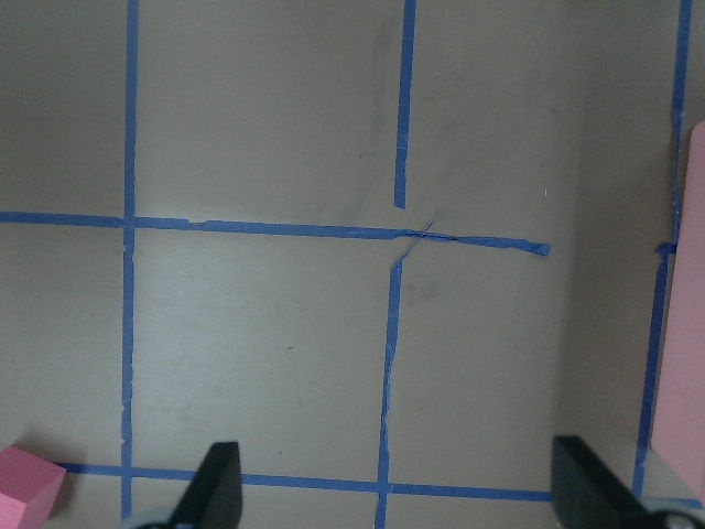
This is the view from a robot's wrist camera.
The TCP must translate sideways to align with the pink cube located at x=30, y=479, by 12.0 inches left.
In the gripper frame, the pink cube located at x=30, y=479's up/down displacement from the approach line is 6.5 inches down.
